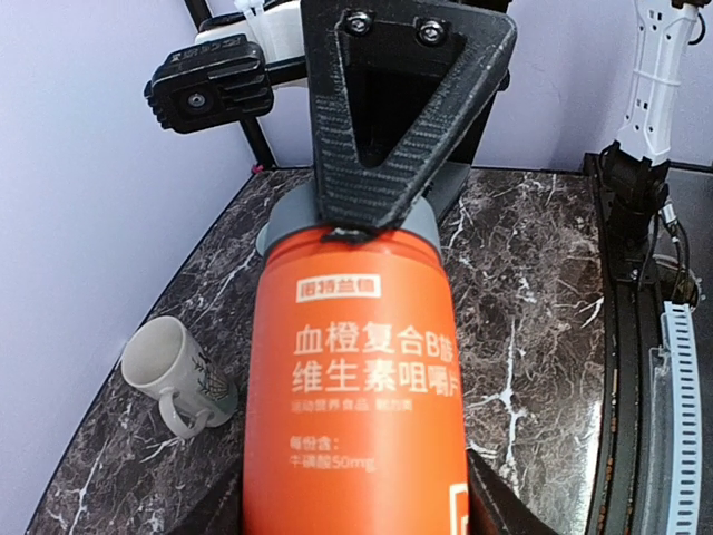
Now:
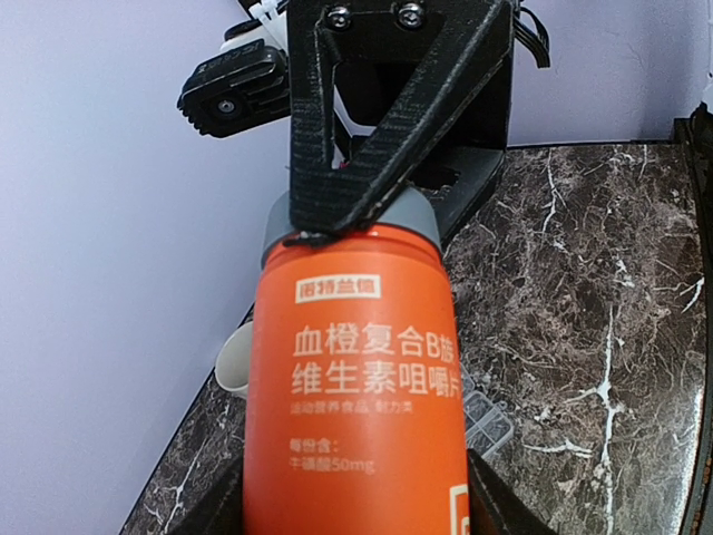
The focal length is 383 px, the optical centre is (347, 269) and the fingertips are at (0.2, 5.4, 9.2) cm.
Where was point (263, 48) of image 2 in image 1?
[246, 43]
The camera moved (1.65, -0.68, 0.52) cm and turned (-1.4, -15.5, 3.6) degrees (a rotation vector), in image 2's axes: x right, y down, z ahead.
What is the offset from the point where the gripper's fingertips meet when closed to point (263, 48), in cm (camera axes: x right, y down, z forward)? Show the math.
Same point in image 1: (246, 43)
Lens distortion: too large to triangulate
Estimated depth ≈ 14.0 cm
Right of the camera ≈ -3.5 cm
Down from the camera ≈ -9.3 cm
Offset = (right, down, depth) - fingertips = (-3.5, -9.3, 14.0) - (0.2, 5.4, 9.2) = (-3.7, -14.7, 4.8) cm
Between the fingers? no
